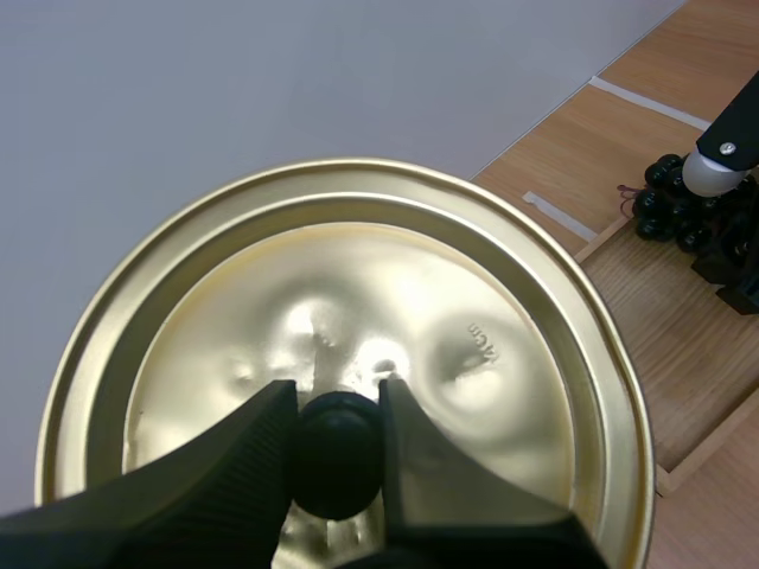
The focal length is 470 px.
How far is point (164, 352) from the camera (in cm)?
14.7
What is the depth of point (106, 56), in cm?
23.3
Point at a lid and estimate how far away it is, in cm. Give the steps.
Location: (330, 275)
Edge pixels: (83, 317), (634, 378)
Size in pixels = √((634 − 83)² + (378 − 317)²) = 554 px
Real size ≈ 16.3 cm
Distance = focal length × real size / size in pixels = 470 × 16.3 / 554 = 13.8 cm
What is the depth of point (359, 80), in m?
0.332
